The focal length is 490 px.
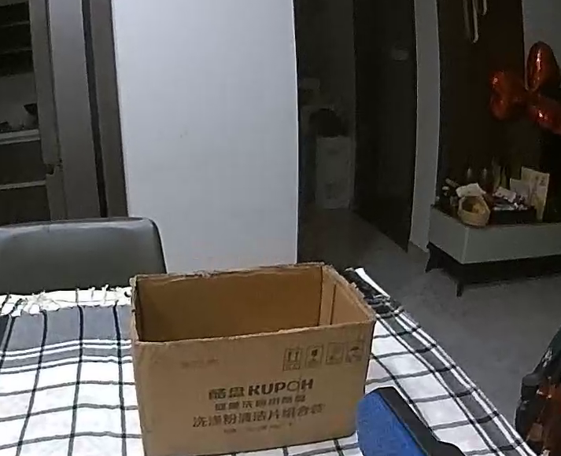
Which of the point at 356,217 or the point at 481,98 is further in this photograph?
the point at 356,217

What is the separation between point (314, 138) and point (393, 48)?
102.5 centimetres

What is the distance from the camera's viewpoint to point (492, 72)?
254.7 cm

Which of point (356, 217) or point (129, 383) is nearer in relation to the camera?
point (129, 383)

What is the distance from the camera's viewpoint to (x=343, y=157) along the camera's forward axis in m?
3.803

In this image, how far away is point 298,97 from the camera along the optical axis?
1601 millimetres

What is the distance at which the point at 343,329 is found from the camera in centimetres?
44.3

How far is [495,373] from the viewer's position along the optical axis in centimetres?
181.5

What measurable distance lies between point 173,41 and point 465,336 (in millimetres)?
1742

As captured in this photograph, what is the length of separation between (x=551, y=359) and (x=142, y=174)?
130.0cm

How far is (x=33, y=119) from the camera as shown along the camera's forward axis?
10.829 ft

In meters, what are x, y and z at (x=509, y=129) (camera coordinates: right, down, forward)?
(1.409, -0.587, 2.653)

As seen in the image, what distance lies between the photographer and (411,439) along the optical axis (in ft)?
0.313

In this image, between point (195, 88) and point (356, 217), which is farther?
point (356, 217)

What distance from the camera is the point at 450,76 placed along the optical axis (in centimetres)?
252.4

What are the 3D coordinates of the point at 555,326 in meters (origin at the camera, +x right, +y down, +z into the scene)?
(1.450, 0.464, 2.176)

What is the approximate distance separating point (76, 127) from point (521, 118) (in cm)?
244.5
